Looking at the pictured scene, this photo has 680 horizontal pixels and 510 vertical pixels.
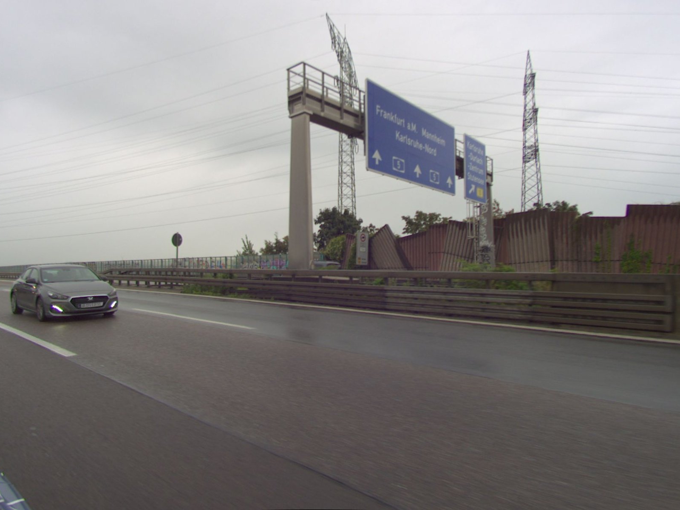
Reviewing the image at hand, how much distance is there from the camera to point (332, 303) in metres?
13.6

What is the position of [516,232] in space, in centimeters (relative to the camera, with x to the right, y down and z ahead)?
(1264, -156, 3128)

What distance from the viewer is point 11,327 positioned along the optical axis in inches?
375

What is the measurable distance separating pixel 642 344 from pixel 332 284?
8.84 m

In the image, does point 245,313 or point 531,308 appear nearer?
point 531,308

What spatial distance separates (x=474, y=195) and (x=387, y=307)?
1842cm

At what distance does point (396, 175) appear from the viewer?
21.0 m

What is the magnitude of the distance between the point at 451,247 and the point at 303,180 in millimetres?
20792

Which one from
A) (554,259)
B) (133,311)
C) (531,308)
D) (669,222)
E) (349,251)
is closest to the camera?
(531,308)

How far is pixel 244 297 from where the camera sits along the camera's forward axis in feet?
54.4

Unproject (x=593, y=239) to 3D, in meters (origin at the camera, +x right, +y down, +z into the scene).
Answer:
(16.30, -0.94, 28.27)

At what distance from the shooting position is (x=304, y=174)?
1656 cm

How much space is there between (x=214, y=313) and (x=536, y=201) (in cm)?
3195

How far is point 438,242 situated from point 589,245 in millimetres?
10757

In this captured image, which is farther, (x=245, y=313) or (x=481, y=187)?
(x=481, y=187)

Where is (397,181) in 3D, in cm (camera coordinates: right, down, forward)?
(284, -354, 2123)

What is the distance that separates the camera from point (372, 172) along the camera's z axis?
64.0ft

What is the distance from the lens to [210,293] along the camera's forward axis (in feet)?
60.1

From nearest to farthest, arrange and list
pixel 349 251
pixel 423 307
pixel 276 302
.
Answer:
pixel 423 307 < pixel 276 302 < pixel 349 251

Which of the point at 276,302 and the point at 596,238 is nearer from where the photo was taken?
the point at 276,302

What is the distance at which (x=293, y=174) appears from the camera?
1697 centimetres

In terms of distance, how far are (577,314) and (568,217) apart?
74.6 feet

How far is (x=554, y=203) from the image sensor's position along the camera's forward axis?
3686 centimetres
